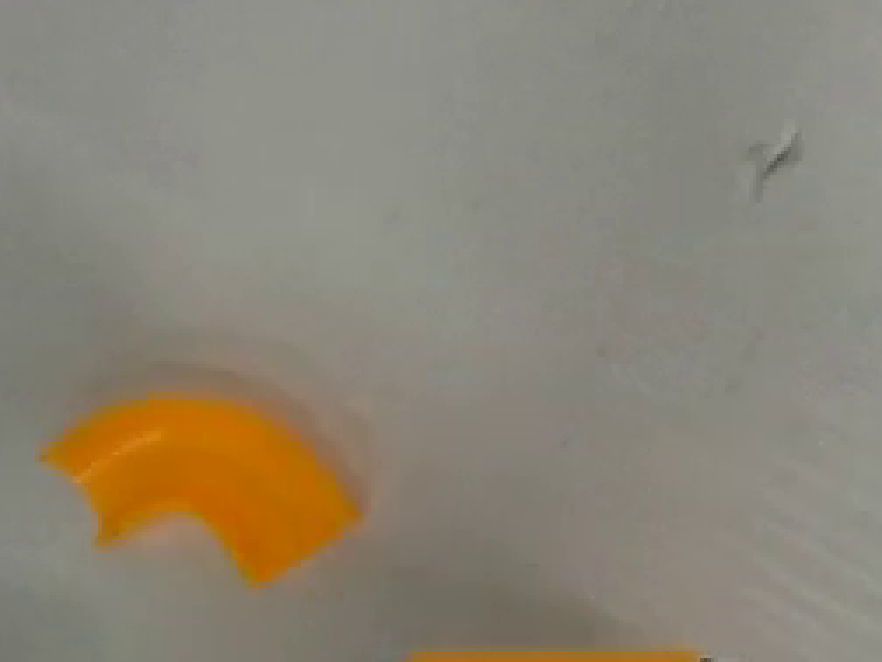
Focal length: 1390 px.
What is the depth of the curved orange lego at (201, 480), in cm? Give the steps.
Actual span ≈ 4.4 cm
Opposite edges: (57, 442), (355, 521)
Span in the image = sqrt((355 - 57)^2 + (521 - 442)^2) = 308 px
Distance = focal length * actual span / span in the image = 1390 * 4.4 / 308 = 19.9 cm
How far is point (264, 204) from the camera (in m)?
0.19
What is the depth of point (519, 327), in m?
0.18
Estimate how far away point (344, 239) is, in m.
0.19
